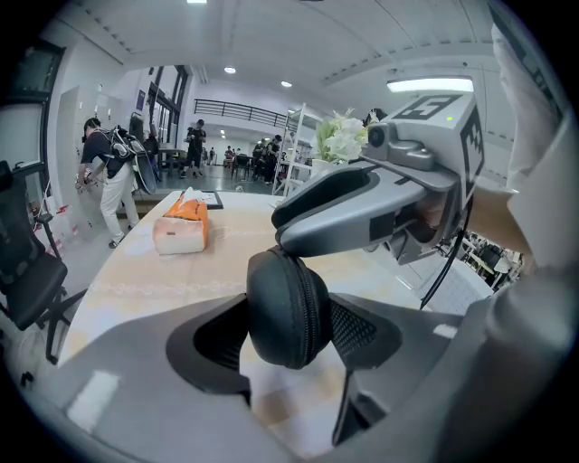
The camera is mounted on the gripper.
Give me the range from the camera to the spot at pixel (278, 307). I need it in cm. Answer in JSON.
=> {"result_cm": 8.2}
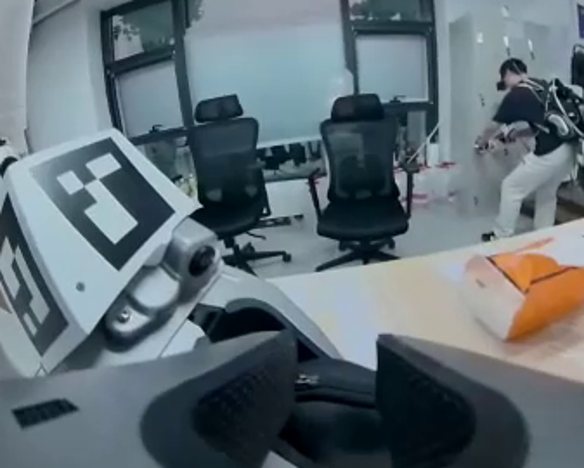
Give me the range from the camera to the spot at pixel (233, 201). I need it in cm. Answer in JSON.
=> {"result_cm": 179.9}
